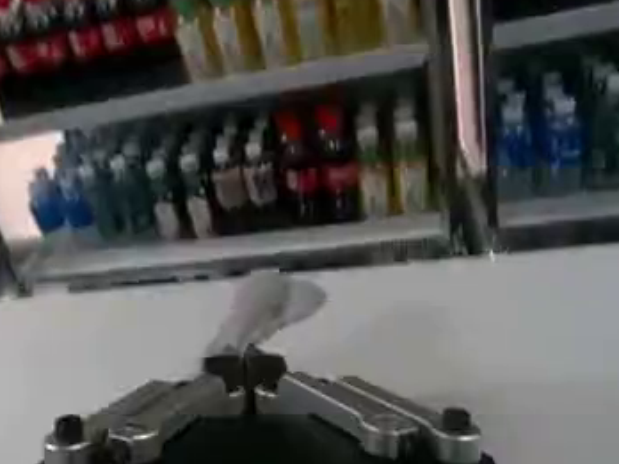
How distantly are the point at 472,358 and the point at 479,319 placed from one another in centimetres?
3.0

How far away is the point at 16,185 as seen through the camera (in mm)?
1957

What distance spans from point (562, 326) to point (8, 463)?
296 millimetres

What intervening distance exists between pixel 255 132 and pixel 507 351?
991mm

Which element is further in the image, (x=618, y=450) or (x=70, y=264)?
(x=70, y=264)

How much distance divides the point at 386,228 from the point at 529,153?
28.4cm

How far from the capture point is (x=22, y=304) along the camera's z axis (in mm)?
423

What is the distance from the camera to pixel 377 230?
1.180 meters

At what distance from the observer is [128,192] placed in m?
1.229

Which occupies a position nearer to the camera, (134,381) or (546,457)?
(546,457)

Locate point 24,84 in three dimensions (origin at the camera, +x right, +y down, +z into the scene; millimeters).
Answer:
(-591, -307, 1155)

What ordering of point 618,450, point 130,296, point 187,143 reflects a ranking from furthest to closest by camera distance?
point 187,143 > point 130,296 > point 618,450

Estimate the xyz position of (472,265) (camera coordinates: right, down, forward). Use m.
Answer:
(0.097, 0.021, 0.373)

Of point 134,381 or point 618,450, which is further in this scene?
point 134,381

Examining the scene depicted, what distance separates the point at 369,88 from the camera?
1.264 metres

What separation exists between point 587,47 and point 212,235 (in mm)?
816

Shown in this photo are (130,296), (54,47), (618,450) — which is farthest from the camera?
(54,47)

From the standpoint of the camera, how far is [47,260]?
51.92 inches

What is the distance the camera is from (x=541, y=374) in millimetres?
291

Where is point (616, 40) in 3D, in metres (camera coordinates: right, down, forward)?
(0.567, -0.358, 1.187)

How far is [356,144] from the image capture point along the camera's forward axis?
1.152 meters

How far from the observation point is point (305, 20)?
1045mm

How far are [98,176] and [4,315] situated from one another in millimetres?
851
